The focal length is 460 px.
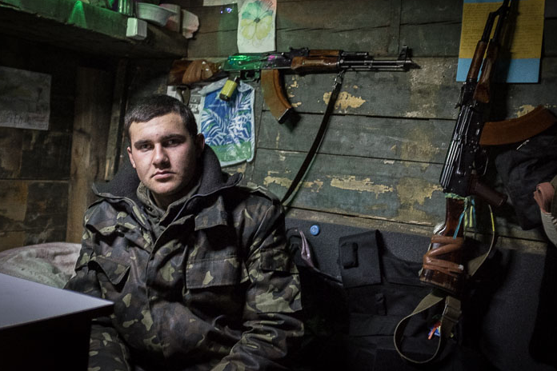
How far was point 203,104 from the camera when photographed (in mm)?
2905

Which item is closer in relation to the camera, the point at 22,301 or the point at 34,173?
the point at 22,301

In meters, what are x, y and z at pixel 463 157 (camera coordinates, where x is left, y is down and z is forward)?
(-0.81, -0.12, 2.01)

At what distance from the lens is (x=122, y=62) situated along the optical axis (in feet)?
10.4

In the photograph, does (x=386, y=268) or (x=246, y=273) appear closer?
(x=246, y=273)

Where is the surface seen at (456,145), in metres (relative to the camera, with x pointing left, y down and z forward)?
(-0.78, -0.17, 2.02)

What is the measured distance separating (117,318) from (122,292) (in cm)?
9

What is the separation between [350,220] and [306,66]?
2.84 feet

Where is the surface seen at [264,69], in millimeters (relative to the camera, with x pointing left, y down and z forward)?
(81, -670, 2656)

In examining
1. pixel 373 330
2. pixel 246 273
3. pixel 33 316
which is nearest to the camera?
pixel 33 316

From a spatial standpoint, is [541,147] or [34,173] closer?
[541,147]

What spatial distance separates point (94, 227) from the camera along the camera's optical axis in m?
1.77

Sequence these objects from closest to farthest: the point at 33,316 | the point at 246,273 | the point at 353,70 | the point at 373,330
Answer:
the point at 33,316 → the point at 246,273 → the point at 373,330 → the point at 353,70

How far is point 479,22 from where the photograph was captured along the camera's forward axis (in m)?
2.18

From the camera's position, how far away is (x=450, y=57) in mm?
2266

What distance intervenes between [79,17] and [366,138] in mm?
1596

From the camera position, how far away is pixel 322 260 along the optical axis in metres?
2.47

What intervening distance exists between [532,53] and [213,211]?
1.60m

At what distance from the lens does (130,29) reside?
2583 millimetres

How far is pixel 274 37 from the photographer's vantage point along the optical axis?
2.70 meters

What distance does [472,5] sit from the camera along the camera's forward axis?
7.22 ft

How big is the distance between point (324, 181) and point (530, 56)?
1.14 meters

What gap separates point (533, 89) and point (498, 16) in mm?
380
